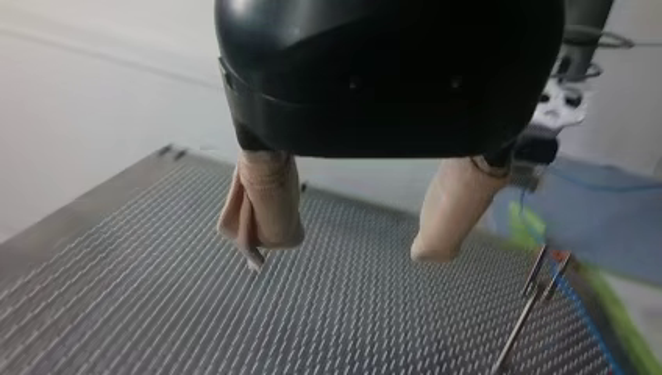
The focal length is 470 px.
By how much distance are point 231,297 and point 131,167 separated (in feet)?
1.226

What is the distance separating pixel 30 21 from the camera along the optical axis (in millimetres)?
1316

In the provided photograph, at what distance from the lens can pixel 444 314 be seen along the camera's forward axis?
63.2 centimetres

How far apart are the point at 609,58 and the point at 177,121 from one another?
1.217m

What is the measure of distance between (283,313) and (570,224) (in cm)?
77.7

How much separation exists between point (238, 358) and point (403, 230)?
439mm

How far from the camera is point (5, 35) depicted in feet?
4.361

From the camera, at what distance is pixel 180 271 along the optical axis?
0.581m

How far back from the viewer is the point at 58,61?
133.9cm

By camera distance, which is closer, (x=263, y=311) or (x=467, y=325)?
(x=263, y=311)

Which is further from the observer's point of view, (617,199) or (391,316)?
(617,199)

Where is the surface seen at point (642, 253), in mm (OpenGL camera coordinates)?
(647, -109, -1006)

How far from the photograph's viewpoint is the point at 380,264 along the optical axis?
0.710m

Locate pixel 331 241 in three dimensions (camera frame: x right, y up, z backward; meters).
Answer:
(-0.007, -0.061, -0.742)

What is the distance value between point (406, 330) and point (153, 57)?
3.601 ft

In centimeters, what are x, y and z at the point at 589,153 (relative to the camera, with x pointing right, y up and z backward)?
(74.6, 14.3, -140.6)

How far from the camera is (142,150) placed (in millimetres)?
1409

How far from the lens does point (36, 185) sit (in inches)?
58.98

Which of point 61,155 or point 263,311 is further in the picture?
point 61,155

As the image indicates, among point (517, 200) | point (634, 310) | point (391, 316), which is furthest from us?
point (517, 200)

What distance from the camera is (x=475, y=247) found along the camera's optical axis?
0.847m

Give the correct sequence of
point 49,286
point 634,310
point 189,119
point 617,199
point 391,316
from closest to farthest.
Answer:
point 49,286 → point 391,316 → point 634,310 → point 617,199 → point 189,119

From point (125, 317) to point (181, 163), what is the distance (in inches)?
17.16
